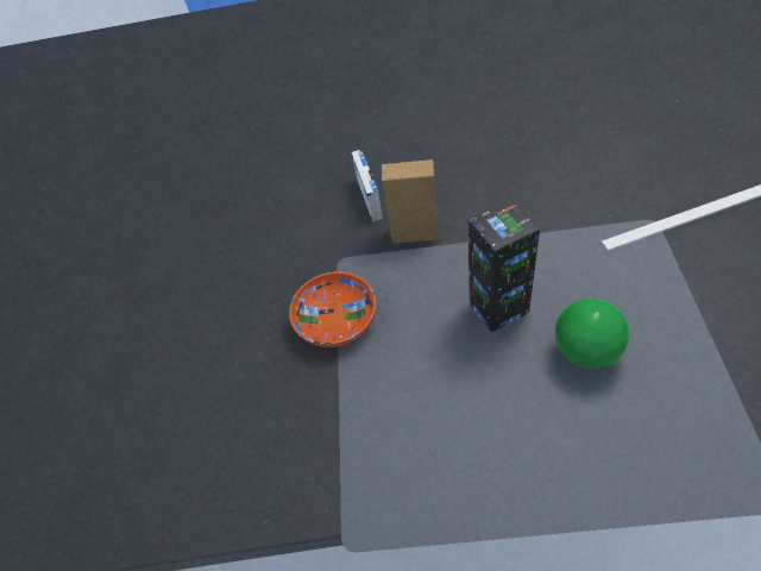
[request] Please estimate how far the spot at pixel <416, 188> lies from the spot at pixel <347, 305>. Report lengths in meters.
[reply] 0.155 m
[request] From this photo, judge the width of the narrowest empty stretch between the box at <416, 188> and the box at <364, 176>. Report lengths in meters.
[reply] 0.021 m
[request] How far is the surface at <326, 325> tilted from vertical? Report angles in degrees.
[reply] 89°
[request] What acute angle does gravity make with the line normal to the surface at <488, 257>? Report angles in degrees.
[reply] 90°
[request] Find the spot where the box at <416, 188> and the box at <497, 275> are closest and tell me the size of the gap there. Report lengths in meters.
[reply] 0.101 m
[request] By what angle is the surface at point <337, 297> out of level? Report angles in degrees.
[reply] 20°
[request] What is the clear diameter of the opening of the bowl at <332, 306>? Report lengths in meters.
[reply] 0.093 m
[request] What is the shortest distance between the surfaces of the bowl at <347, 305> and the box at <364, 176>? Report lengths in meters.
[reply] 0.104 m
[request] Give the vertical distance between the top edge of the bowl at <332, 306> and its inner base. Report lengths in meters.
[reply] 0.024 m
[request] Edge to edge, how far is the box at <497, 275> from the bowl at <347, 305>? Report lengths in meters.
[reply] 0.103 m
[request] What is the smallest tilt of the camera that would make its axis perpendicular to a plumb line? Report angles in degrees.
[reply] 53°
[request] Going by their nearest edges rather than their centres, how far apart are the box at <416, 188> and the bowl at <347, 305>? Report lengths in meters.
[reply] 0.077 m
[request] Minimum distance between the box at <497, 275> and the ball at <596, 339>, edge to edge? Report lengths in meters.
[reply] 0.038 m
